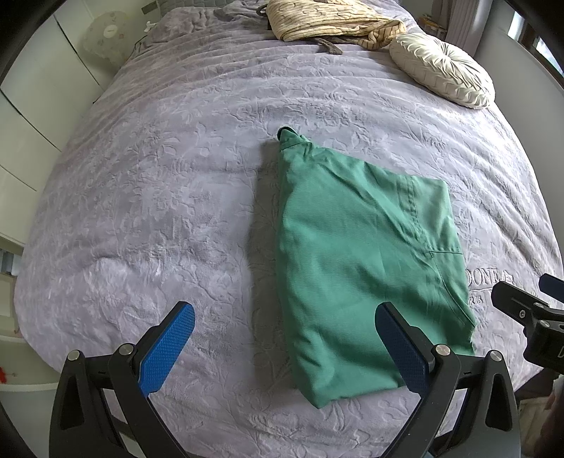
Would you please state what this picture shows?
The picture shows a black gripper with blue pads above a bed with a greyish-lavender cover, on which lie a folded green cloth item, a yellowish blanket and a round cream cushion.
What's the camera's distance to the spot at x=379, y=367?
In this image, the depth of the spot at x=379, y=367 is roughly 0.212 m.
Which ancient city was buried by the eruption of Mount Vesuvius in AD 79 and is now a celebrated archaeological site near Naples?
The city was Pompeii.
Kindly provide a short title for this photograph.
Gripper Above a Bed
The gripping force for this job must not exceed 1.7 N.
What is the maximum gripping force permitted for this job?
1.7 N
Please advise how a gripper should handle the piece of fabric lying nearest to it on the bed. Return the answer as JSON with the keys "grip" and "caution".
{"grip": "Pinch a folded edge gently and lift slowly", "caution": "Avoid catching the bedspread underneath"}
